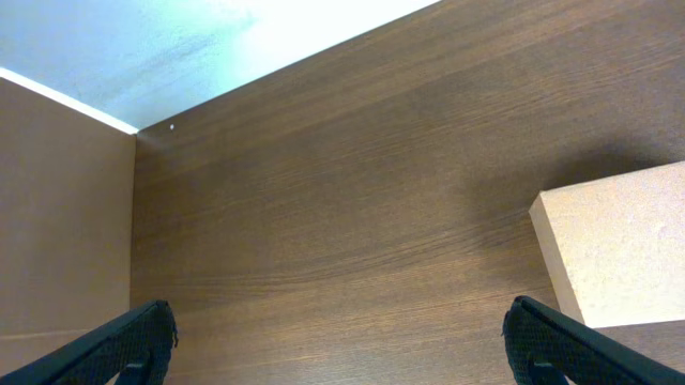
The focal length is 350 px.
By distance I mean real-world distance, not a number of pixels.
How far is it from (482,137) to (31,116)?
0.756 metres

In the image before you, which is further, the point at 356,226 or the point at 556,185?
the point at 356,226

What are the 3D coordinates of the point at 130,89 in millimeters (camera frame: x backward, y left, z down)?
(-669, 414, -202)

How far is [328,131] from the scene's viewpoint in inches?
23.72

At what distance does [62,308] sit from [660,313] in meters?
0.791

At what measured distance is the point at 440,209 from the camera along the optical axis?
1.627 ft

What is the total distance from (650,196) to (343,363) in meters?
0.407

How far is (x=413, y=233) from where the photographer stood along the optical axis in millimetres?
500

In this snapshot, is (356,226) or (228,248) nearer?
(356,226)

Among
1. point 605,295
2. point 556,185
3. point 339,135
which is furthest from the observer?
point 339,135

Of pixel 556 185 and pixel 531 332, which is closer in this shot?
pixel 531 332

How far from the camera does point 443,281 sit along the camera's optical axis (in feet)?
1.535

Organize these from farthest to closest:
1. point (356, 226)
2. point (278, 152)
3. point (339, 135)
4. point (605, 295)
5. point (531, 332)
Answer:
1. point (278, 152)
2. point (339, 135)
3. point (356, 226)
4. point (605, 295)
5. point (531, 332)

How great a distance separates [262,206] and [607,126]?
20.55 inches

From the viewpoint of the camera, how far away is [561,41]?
1.639ft

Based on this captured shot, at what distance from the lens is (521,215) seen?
0.455 meters

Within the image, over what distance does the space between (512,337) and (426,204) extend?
0.420 m

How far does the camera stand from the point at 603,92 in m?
0.461

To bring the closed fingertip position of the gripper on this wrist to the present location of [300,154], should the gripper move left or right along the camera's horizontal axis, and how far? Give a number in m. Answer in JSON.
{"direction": "left", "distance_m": 0.075}

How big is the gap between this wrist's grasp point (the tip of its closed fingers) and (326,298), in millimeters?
443

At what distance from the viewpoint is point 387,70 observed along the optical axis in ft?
1.945

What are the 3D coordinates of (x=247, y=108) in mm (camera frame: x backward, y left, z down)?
(-686, 189, -168)

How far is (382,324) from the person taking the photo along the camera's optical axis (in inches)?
18.92

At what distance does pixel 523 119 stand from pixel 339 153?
28.0cm

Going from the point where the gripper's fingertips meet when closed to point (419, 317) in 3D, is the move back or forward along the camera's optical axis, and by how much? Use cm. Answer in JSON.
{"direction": "forward", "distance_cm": 37.1}

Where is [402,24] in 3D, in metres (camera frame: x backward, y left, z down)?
(-0.608, -0.105, -0.298)

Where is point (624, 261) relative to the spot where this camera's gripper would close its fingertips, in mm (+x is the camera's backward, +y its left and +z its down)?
(-223, -261, 29)
